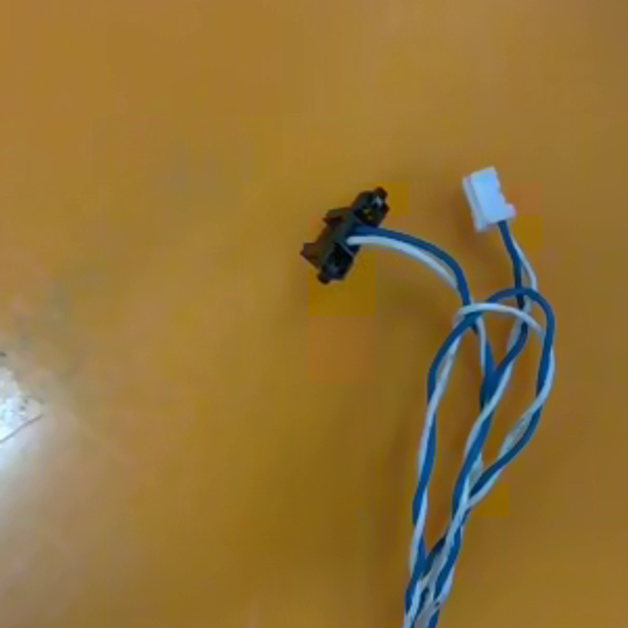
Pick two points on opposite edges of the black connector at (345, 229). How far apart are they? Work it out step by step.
Physical size ≈ 1.4 cm
Opposite edges: (317, 270), (374, 188)
Apparent size = √((374 − 317)² + (270 − 188)²) = 100 px
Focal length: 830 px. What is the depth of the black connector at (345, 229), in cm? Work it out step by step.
Depth = focal length × physical size ÷ apparent size = 830 × 1.4 ÷ 100 = 11.6 cm
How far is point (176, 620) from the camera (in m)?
0.14
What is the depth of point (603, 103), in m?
0.12
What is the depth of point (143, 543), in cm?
13.6
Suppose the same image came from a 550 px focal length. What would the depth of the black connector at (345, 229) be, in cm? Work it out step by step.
Depth = focal length × physical size ÷ apparent size = 550 × 1.4 ÷ 100 = 7.7 cm
